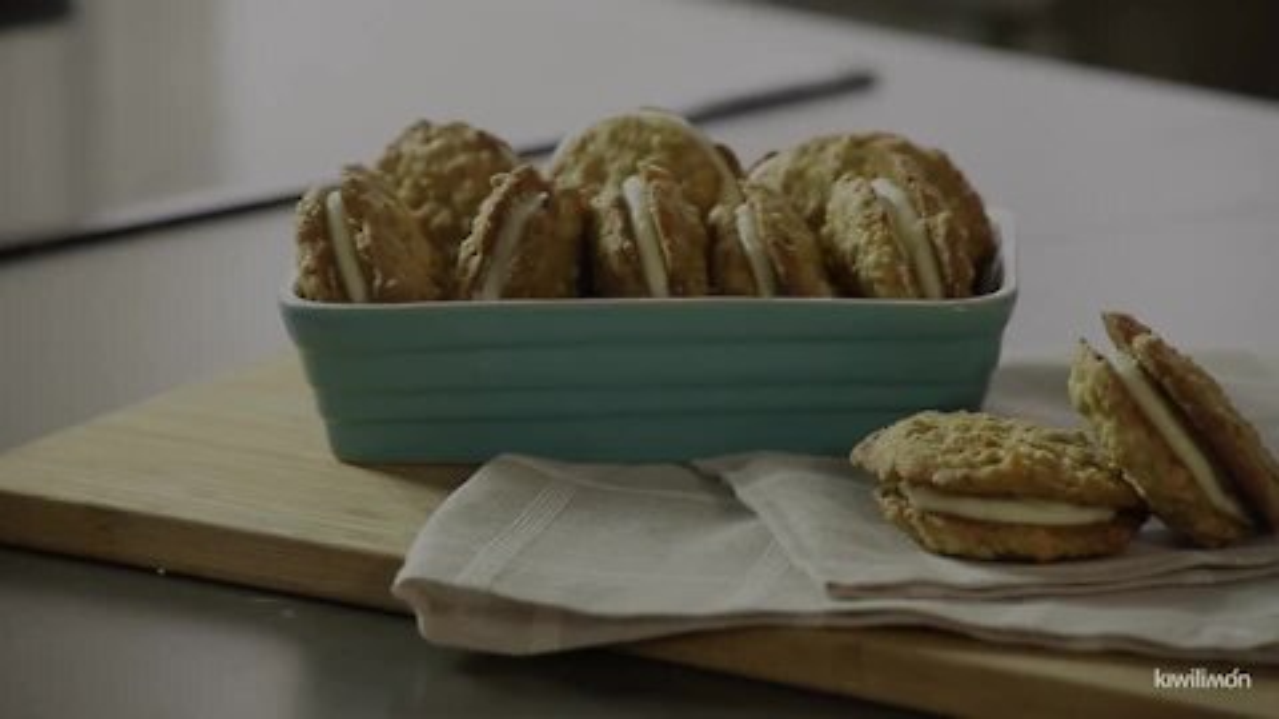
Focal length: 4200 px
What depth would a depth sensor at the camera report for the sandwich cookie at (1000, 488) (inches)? 45.4 inches
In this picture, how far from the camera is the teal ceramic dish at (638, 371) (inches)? 49.7 inches
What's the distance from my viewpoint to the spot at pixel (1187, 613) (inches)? 44.7 inches
